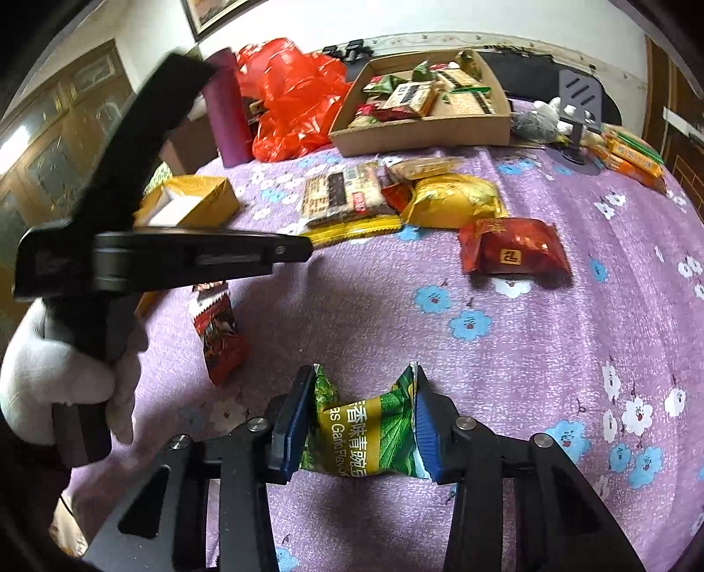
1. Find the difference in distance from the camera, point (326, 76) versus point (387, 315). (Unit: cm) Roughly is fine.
Around 14cm
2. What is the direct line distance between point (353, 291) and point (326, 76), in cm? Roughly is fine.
Around 36cm
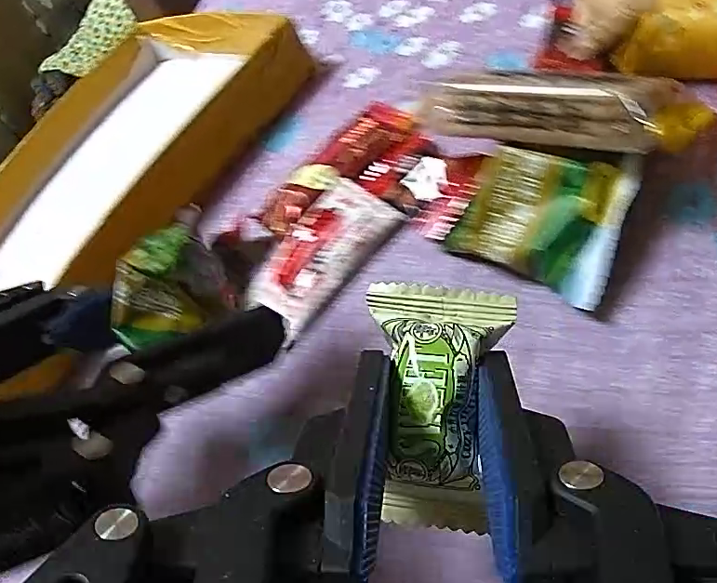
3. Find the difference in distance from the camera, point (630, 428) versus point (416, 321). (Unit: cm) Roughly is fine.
Around 2cm
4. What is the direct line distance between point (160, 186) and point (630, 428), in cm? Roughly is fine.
Around 25cm
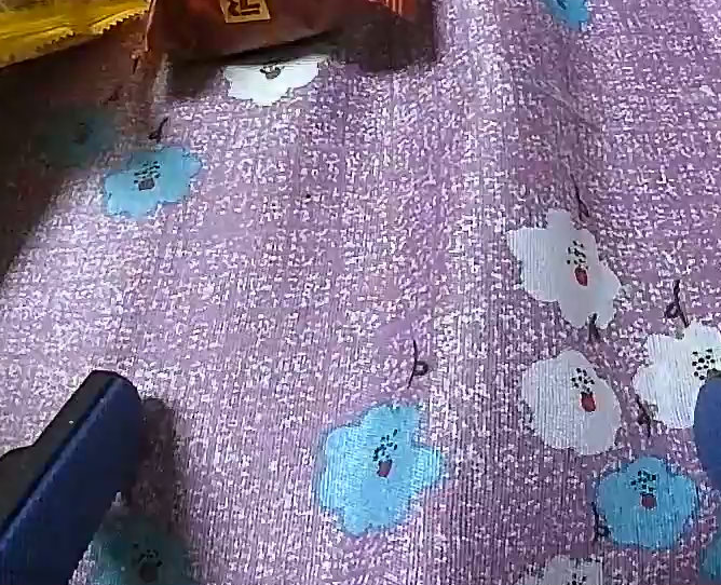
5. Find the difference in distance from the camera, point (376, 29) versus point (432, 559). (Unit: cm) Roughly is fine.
Around 6cm
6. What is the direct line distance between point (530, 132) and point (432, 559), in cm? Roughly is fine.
Around 9cm
